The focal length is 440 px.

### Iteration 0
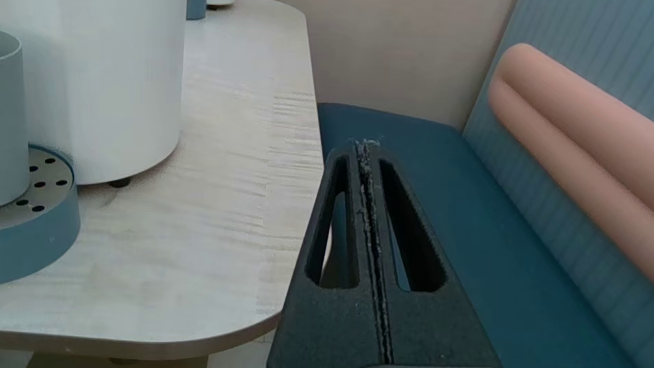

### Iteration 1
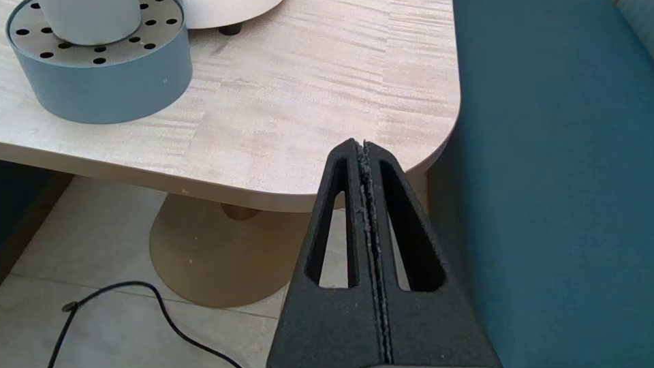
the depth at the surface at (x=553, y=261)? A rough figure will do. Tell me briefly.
Somewhere near 602 mm.
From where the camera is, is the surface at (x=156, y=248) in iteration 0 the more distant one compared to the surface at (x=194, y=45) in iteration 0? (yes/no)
no
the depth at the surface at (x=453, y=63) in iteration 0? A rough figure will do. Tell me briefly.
The depth is 1479 mm.
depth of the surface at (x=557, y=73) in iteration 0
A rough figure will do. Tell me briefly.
I'd say 1069 mm.
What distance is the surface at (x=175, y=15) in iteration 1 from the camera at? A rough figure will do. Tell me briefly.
About 320 mm from the camera.
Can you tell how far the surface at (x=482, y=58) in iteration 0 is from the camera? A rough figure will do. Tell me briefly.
Estimated at 1481 mm.
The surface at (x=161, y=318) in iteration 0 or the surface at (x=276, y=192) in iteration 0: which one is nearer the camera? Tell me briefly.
The surface at (x=161, y=318) in iteration 0.
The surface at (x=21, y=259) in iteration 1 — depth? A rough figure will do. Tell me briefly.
Estimated at 935 mm.
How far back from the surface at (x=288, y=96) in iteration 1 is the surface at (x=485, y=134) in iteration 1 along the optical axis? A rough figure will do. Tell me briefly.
About 420 mm.
